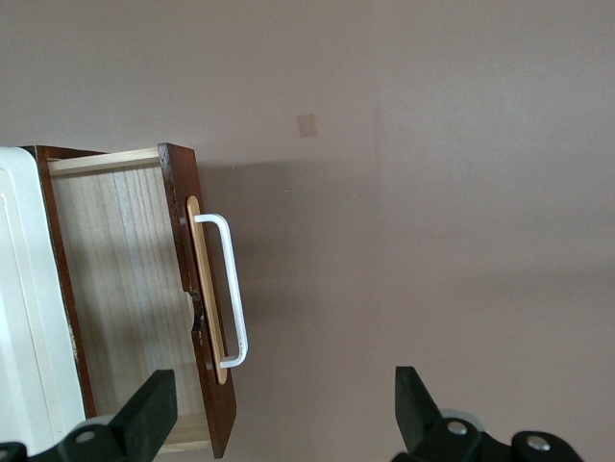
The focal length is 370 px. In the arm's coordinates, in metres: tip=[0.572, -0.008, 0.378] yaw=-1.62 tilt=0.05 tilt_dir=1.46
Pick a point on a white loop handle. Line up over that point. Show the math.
White loop handle: pixel (229, 361)
Where the gripper would land: (312, 230)
Gap right in the image ~ -0.087 m
Gap up in the image ~ -0.121 m
Image right, in the arm's axes = (cos(yaw), sin(yaw)) = (cos(-1.62), sin(-1.62)) = (-0.049, -0.999)
Image up, in the arm's axes = (-sin(yaw), cos(yaw)) = (0.999, -0.049)
Move = gap right * image right + gap up * image up = -0.087 * (-0.049, -0.999) + (-0.121) * (0.999, -0.049) = (-0.117, 0.093) m
Goal = tip + move = (0.572, -0.008) + (-0.117, 0.093) = (0.455, 0.085) m
Length of the move = sqrt((-0.117)**2 + 0.093**2) = 0.149 m
Lined up to begin with (within 0.02 m)? 0.149 >= 0.02, so no
